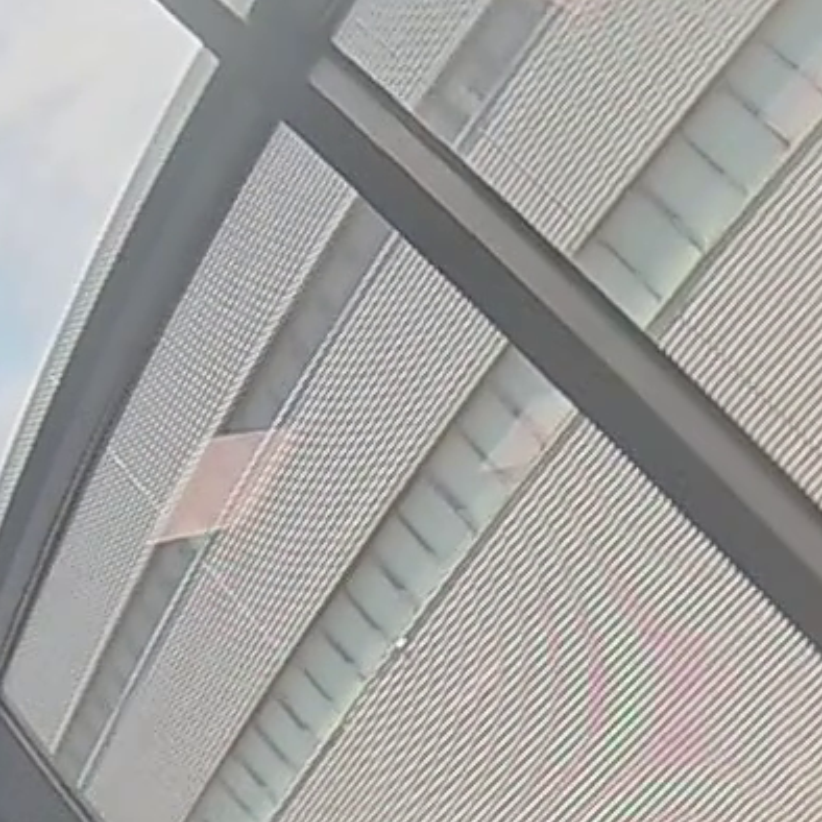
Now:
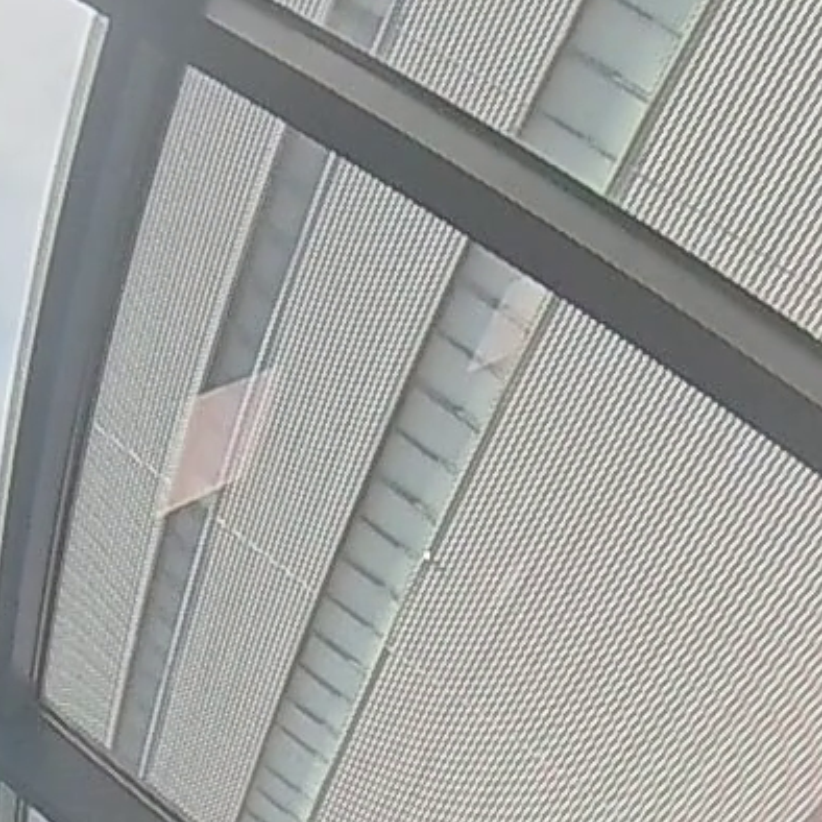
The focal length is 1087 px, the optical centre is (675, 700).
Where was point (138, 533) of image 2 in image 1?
[126, 556]
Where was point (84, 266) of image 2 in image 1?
[140, 286]
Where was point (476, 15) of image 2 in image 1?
[559, 134]
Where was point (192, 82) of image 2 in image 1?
[282, 137]
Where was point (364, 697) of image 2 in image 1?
[314, 756]
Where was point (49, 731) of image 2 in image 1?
out of view
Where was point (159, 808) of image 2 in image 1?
out of view
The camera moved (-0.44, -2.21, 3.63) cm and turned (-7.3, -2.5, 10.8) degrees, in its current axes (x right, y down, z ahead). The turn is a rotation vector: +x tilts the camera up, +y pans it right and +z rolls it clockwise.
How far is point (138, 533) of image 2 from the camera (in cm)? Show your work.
Same point in image 1: (126, 556)
Lens distortion: too large to triangulate
Depth by eye ≈ 156.0 cm
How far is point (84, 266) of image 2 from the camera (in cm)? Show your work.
Same point in image 1: (140, 286)
Lens distortion: too large to triangulate
Depth by eye ≈ 132.2 cm
